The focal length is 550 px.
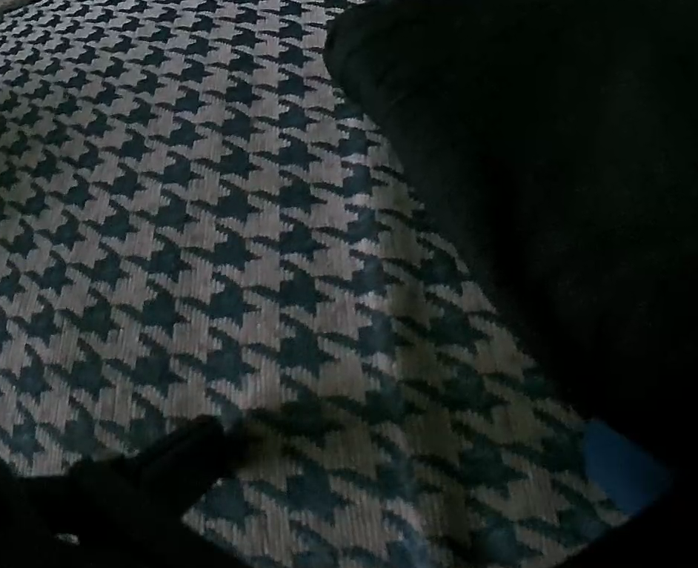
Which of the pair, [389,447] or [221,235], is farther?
[221,235]

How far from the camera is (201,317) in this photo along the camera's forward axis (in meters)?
0.172

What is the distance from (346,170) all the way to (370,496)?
0.114 metres

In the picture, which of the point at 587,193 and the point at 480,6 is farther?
the point at 480,6

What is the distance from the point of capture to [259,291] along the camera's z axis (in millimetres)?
175

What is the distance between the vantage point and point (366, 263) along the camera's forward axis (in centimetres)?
17.6

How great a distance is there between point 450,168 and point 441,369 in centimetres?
6.1

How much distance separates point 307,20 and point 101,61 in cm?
11.3

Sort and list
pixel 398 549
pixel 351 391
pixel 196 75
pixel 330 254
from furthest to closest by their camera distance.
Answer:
pixel 196 75 → pixel 330 254 → pixel 351 391 → pixel 398 549

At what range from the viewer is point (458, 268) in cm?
17.3

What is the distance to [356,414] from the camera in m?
0.149

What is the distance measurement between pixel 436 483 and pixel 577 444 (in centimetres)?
3.9

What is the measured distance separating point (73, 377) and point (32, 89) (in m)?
0.190

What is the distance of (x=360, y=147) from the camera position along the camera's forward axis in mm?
205

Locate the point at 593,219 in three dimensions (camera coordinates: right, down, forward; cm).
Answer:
(7.0, -1.9, 15.0)

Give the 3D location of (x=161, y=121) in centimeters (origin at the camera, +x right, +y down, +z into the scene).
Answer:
(-8.2, -7.0, 22.8)

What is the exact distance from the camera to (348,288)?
0.172 meters

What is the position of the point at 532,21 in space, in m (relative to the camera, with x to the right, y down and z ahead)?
(0.064, -0.096, 0.180)

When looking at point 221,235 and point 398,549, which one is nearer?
point 398,549

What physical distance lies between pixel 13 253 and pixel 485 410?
0.611 ft

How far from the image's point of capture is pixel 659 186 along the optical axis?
0.484ft

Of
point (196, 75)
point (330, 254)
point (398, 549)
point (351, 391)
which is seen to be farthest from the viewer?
point (196, 75)

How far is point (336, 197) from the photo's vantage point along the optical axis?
7.62 inches
